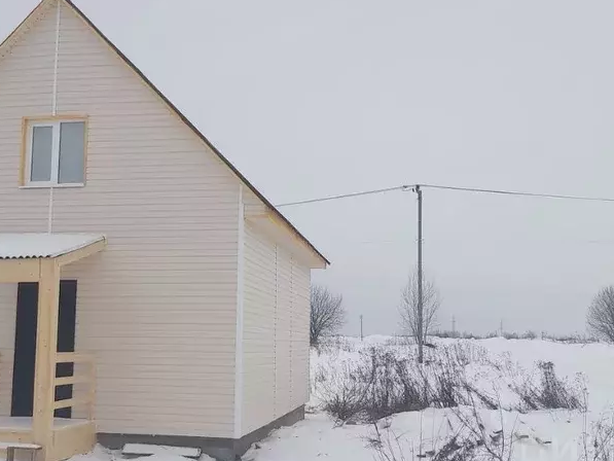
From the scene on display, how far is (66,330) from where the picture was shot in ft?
37.6

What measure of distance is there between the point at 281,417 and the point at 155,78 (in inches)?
274

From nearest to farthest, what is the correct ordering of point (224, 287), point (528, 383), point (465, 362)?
point (224, 287)
point (528, 383)
point (465, 362)

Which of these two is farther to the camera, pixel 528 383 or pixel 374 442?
pixel 528 383

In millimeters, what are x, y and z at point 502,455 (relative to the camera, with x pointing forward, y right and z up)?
(9874, 2443, -2831)

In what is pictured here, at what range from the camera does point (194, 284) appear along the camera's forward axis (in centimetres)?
1119

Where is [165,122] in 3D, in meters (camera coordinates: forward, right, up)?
(11.60, -2.18, 1.65)

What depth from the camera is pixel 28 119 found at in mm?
11836

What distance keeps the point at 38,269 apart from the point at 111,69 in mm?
3799

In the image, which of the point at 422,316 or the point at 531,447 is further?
the point at 422,316

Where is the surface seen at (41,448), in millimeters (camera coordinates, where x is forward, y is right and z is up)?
(9127, -3266, -2686)

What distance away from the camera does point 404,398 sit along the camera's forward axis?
52.6 ft

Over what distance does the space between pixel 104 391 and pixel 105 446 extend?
79 cm

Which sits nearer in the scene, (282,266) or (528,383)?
(282,266)

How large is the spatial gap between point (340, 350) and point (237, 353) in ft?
94.4

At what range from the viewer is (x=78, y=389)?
11233 mm

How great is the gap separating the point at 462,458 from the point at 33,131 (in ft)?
26.4

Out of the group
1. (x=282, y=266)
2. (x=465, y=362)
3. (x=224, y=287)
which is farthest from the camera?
(x=465, y=362)

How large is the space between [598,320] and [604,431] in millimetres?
54994

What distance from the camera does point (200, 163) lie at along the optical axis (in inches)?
450

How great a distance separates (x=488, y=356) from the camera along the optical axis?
30.3 m

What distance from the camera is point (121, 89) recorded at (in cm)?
1171

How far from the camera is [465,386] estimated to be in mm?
15529
